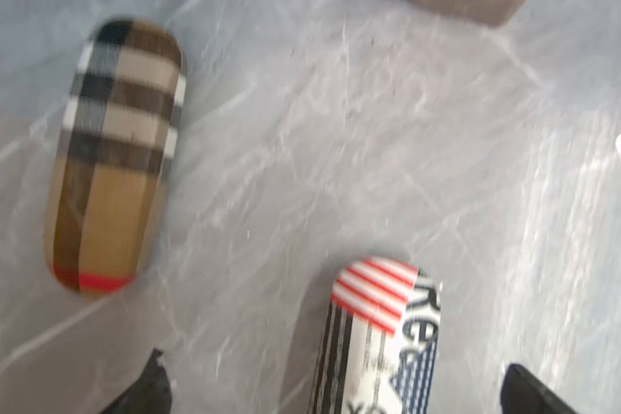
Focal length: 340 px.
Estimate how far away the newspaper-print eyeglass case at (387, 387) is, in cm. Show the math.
Real span ~ 5.9 cm
Edges: (313, 375), (429, 394)
Apparent span = sqrt((429 - 313)**2 + (394 - 375)**2) = 118 px
Depth = focal length * real span / apparent span = 340 * 5.9 / 118 = 17.0 cm
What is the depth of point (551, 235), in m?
0.20
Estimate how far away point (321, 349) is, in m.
0.18
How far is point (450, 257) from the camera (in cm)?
20.2
